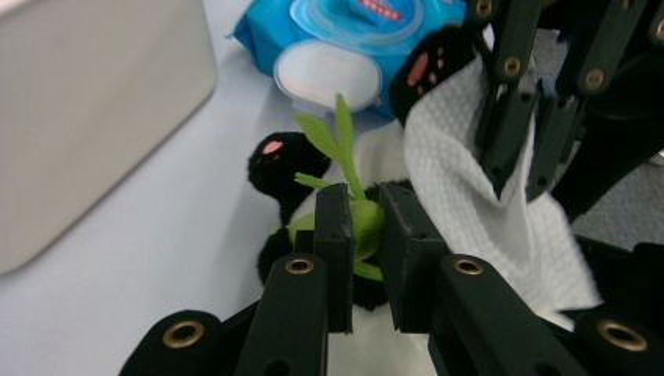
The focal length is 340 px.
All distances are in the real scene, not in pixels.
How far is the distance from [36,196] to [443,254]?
25.1cm

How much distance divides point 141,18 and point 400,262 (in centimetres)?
23.0

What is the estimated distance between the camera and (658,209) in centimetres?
111.5

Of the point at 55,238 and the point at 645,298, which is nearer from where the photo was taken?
the point at 55,238

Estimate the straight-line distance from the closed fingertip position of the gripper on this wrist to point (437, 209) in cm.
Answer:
3.1

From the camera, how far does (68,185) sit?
0.749 ft

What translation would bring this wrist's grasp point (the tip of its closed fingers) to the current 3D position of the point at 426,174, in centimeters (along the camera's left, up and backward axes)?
(-2.5, 1.2, -1.1)

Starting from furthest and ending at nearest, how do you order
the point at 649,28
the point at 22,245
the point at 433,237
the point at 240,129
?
the point at 240,129 > the point at 22,245 > the point at 649,28 > the point at 433,237

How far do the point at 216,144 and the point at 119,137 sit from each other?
7.6 centimetres

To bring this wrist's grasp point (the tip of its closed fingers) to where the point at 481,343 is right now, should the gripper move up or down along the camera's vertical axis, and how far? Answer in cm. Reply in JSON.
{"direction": "down", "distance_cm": 1.7}

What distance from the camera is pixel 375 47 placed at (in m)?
0.289

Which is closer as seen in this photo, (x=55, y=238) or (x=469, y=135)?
(x=469, y=135)

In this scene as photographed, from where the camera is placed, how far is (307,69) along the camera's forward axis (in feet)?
0.915

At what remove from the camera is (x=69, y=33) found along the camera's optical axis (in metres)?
0.181

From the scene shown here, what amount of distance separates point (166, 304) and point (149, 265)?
3.3cm

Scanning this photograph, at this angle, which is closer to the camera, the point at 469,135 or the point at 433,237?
the point at 433,237

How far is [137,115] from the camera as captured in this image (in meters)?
0.251

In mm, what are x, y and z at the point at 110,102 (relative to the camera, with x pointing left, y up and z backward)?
(148, 57, -225)

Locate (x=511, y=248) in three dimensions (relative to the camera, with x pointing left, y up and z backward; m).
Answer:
(-0.068, -0.023, -0.129)

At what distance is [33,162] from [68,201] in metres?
0.044

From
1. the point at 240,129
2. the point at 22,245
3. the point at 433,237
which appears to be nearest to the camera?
the point at 433,237

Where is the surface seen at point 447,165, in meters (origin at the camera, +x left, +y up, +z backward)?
(-0.042, 0.009, -0.125)

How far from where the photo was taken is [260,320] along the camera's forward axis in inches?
2.16

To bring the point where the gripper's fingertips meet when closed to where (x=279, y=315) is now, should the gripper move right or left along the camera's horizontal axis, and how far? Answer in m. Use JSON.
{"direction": "left", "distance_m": 0.018}

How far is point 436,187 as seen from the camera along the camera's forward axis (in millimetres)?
125

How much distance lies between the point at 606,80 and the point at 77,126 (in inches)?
10.66

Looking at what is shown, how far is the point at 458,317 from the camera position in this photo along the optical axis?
2.40 inches
